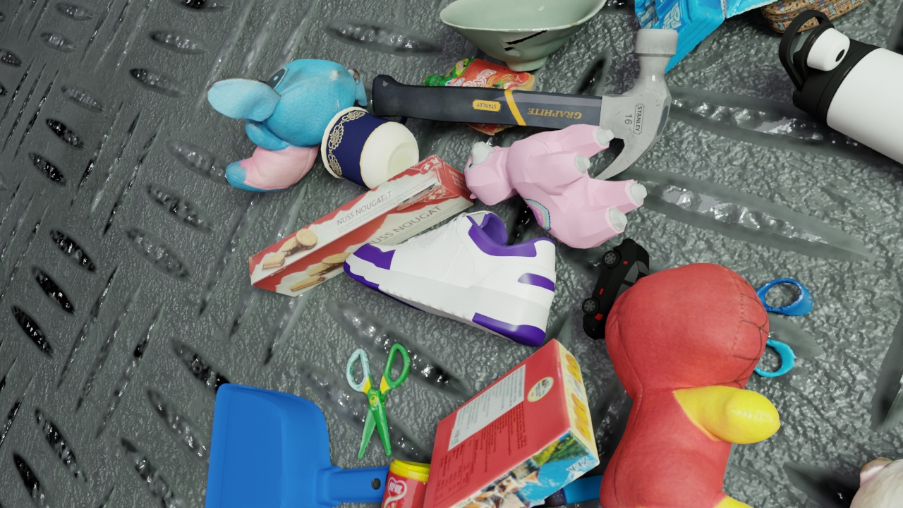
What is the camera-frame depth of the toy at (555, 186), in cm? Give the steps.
Edges: (467, 186), (644, 186)
Physical size across the line of sight ≈ 16.1 cm
Size in the image = 644 - 467 = 177 px
Focal length ≈ 650 px
Depth = focal length * physical size / size in the image = 650 * 16.1 / 177 = 59.1 cm
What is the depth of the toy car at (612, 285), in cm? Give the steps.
Edges: (642, 246), (583, 330)
Physical size across the line of sight ≈ 8.8 cm
Size in the image = sqrt((642 - 583)^2 + (330 - 246)^2) = 103 px
Depth = focal length * physical size / size in the image = 650 * 8.8 / 103 = 55.5 cm
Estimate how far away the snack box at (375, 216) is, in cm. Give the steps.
Edges: (252, 285), (462, 175)
Physical size across the line of sight ≈ 26.7 cm
Size in the image = sqrt((462 - 252)^2 + (285 - 175)^2) = 237 px
Depth = focal length * physical size / size in the image = 650 * 26.7 / 237 = 73.2 cm
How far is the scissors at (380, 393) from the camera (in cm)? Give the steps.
Edges: (350, 355), (364, 452)
Physical size across the line of sight ≈ 10.4 cm
Size in the image = sqrt((364 - 350)^2 + (452 - 355)^2) = 98 px
Depth = focal length * physical size / size in the image = 650 * 10.4 / 98 = 69.0 cm
